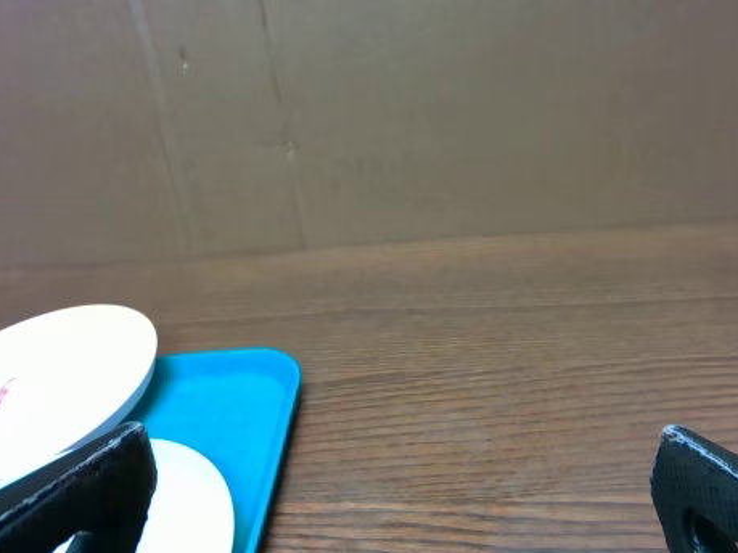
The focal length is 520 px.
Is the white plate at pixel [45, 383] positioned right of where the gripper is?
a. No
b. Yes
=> a.
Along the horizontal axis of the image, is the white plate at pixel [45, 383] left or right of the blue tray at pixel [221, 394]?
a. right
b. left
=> b.
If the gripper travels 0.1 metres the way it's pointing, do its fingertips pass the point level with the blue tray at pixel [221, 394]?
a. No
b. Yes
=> a.
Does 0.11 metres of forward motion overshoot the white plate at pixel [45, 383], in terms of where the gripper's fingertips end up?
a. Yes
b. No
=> b.
